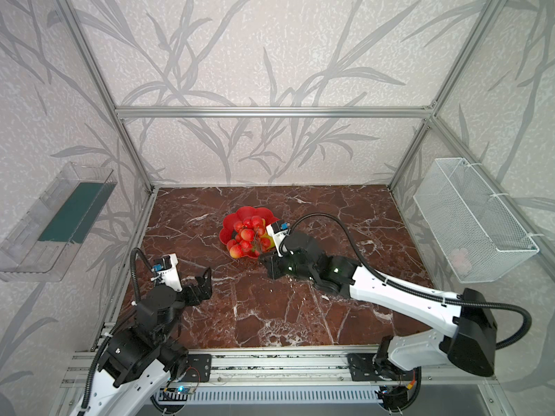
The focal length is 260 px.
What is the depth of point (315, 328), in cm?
83.3
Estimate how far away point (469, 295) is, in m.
0.44
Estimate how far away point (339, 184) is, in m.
1.27
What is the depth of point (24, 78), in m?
0.61
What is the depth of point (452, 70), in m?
0.86
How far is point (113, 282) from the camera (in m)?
0.98
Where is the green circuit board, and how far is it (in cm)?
(181, 389), 72.0 cm
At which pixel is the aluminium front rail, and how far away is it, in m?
(245, 369), 0.768 m
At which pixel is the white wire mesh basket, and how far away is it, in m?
(467, 235), 0.813 m
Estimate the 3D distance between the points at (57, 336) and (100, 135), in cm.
65.2
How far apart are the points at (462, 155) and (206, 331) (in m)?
1.00
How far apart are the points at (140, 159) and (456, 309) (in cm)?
117.6
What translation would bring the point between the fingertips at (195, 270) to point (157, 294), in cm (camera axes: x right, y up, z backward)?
-2.6, 0.3, 20.3
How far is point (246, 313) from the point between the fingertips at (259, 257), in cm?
23.9
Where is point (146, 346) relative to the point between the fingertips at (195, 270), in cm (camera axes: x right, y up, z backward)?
-3.8, -9.2, 22.3
